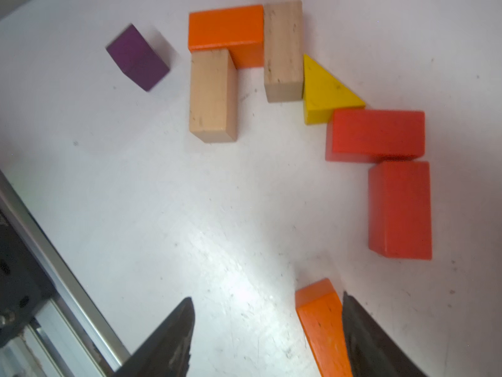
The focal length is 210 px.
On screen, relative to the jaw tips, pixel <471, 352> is lower.
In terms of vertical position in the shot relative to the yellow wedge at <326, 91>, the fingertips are further down.
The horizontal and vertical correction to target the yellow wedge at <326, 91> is 4cm to the right and 8cm up.
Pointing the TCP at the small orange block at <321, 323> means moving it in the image down.
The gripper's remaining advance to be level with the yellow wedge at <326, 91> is 10cm.
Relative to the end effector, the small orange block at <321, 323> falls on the right.
